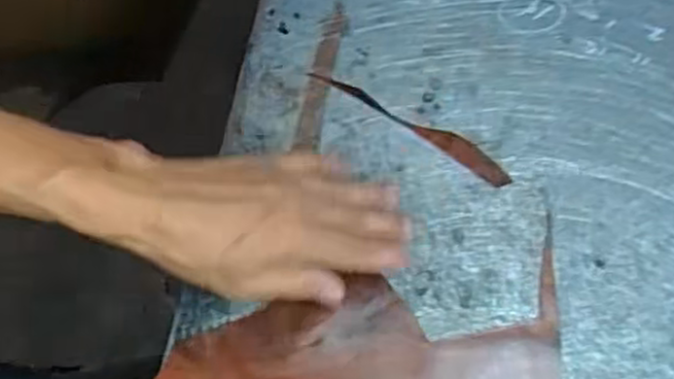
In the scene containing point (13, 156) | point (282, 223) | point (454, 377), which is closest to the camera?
point (13, 156)

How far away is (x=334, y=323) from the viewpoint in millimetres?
454

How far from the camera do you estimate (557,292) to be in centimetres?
46.7

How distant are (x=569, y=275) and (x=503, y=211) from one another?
56 millimetres

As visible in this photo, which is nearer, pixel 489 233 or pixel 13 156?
pixel 13 156

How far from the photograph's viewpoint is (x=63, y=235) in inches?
53.17

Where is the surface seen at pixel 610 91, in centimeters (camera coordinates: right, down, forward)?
(18.3, -6.5, 51.8)

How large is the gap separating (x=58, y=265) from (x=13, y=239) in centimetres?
9.5

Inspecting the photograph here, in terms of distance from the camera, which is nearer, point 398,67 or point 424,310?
point 424,310

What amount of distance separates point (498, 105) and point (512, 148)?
32mm

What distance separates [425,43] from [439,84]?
0.03 meters

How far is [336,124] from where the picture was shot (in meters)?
0.50

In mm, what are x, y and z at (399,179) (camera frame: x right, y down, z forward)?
(40, -6, 491)

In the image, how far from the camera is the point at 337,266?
430 millimetres

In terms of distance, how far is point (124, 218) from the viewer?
382 mm

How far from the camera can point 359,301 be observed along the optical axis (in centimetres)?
45.9

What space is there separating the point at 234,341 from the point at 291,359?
0.116 ft

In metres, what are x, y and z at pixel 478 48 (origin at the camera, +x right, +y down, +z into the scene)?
(0.096, -0.097, 0.527)

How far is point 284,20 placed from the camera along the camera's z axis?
0.53m

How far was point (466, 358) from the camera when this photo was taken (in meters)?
0.45

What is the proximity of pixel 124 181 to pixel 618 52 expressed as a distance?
1.126 ft

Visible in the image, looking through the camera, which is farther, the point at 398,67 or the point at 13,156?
the point at 398,67

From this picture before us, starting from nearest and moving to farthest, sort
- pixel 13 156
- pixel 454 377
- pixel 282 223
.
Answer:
pixel 13 156, pixel 282 223, pixel 454 377
